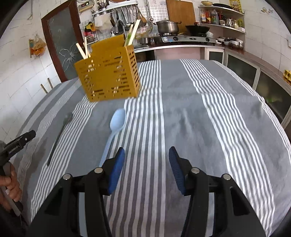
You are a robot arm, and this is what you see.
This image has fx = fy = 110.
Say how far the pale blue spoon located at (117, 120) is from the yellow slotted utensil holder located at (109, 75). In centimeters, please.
11.7 cm

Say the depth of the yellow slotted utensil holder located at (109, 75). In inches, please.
9.6 in

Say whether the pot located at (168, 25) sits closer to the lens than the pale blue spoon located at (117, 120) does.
No

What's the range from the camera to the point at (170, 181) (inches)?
5.0 in

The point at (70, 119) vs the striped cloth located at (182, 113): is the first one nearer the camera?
No

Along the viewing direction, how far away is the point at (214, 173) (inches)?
4.6 in

